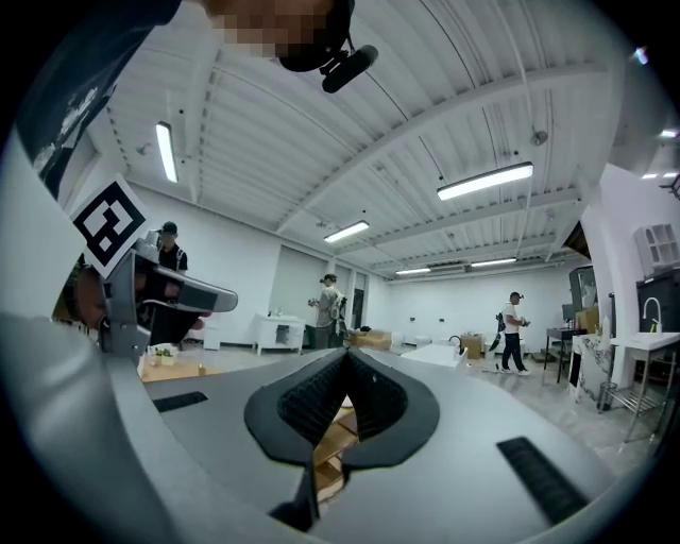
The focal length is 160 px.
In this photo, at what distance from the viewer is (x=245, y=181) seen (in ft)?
7.042

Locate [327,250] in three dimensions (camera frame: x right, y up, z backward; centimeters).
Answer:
(-60.8, 56.4, -453.1)

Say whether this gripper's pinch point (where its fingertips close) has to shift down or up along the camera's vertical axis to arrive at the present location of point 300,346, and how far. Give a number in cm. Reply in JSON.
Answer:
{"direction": "down", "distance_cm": 167.6}

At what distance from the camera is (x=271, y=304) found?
3502 millimetres

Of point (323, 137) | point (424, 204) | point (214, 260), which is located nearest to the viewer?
point (323, 137)

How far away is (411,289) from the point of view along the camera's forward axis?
17.477ft

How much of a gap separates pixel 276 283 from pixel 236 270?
3.226 feet

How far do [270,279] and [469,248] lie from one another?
4890 mm

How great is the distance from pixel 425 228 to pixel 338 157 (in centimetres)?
202.7

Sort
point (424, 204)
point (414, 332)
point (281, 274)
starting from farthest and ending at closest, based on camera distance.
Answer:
point (414, 332)
point (281, 274)
point (424, 204)

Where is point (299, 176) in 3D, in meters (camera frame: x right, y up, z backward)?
(-0.724, 1.347, -2.081)

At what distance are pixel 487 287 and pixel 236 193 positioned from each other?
21.038 feet

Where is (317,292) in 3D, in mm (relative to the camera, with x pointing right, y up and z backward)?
(-905, -645, -4471)

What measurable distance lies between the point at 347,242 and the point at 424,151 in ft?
9.635

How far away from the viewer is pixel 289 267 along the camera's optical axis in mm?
3958

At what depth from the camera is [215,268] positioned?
2.680 metres

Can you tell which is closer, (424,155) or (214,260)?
(424,155)

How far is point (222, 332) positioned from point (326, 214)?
10.390ft

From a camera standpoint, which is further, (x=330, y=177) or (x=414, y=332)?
(x=414, y=332)

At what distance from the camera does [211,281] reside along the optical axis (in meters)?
2.617

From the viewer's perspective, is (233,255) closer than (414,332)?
Yes

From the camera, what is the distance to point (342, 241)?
421.0cm

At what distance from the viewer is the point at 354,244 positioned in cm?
424.9

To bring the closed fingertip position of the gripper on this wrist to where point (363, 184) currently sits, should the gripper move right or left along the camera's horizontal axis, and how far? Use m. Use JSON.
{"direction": "right", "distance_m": 0.219}

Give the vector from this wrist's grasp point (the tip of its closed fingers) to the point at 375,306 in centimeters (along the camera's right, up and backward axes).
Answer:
(89.9, -118.3, -520.4)

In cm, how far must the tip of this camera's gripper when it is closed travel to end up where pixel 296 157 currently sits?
231.4

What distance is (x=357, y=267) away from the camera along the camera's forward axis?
17.771 ft
